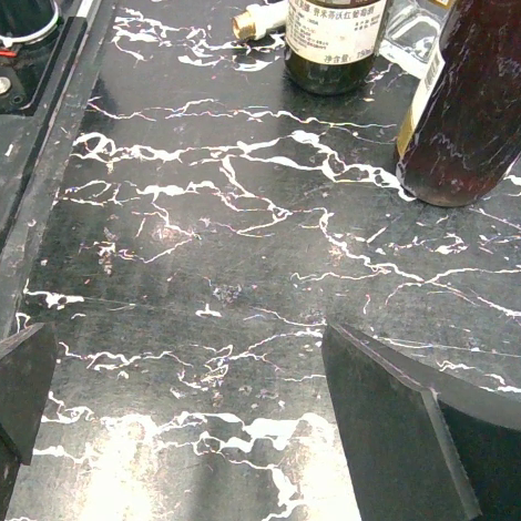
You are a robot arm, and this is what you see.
the bottle near (518, 50) distance from fingertips	21cm.
